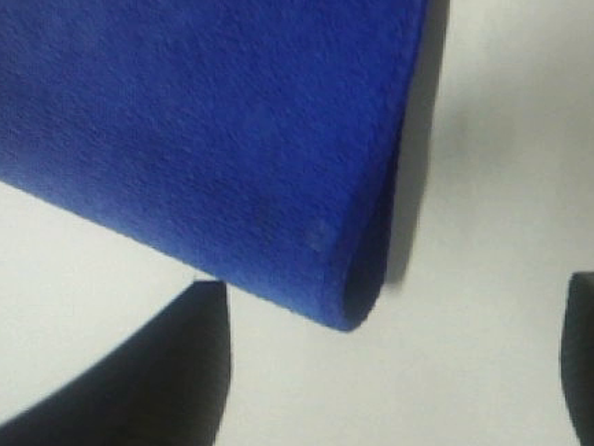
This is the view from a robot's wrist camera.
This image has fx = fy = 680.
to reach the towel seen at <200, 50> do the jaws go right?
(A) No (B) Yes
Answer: (A)
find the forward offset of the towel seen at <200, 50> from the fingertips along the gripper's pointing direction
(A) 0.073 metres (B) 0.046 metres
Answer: (A)
